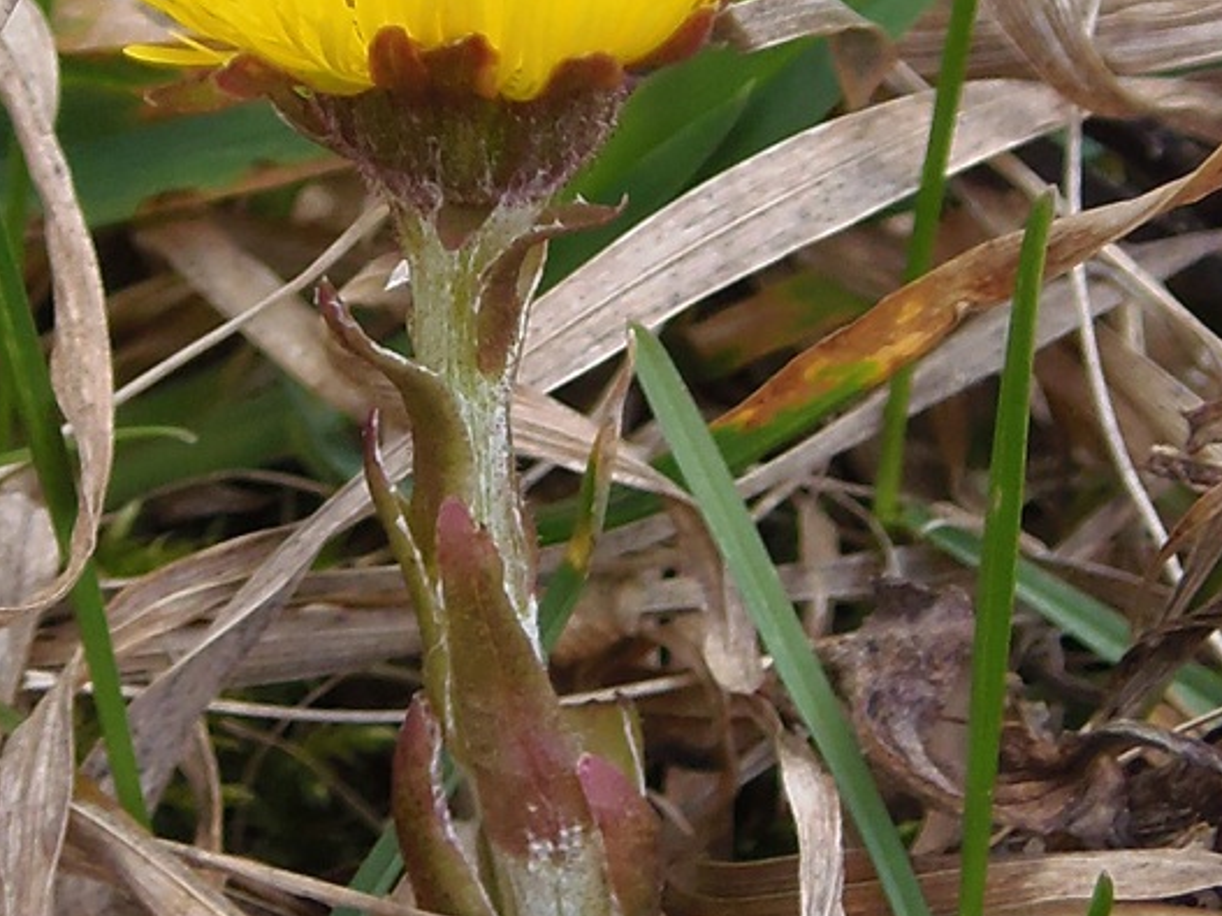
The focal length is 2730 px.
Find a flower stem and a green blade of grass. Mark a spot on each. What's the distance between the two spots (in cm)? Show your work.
Flower stem: at (478, 369), depth ≈ 9.2 cm
Green blade of grass: at (17, 353), depth ≈ 9.9 cm
Offset across the image ≈ 1.7 cm
Depth offset = 9.9 - 9.2 = 0.7 cm
Total distance = sqrt(offset across the image^2 + depth offset^2) = sqrt(1.7^2 + 0.7^2) = 1.8 cm
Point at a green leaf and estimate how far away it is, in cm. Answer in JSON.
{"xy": [995, 587], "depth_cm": 9.8}
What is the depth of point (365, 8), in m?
0.081
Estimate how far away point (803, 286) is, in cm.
12.6
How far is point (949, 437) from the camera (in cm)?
12.9
